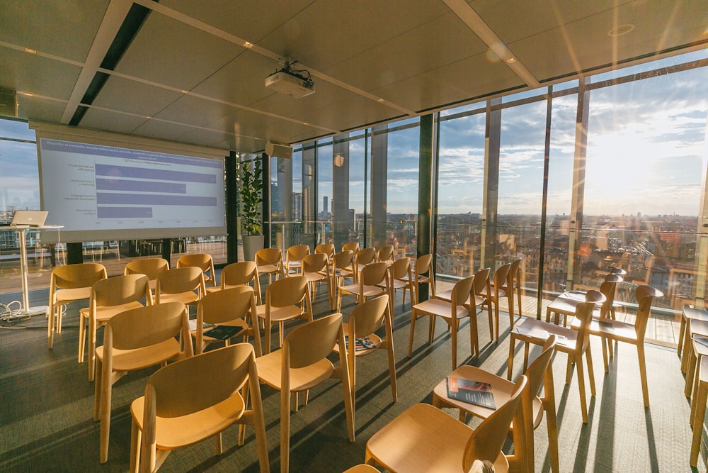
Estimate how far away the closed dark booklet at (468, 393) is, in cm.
157.6
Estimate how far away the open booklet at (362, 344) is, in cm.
226.2
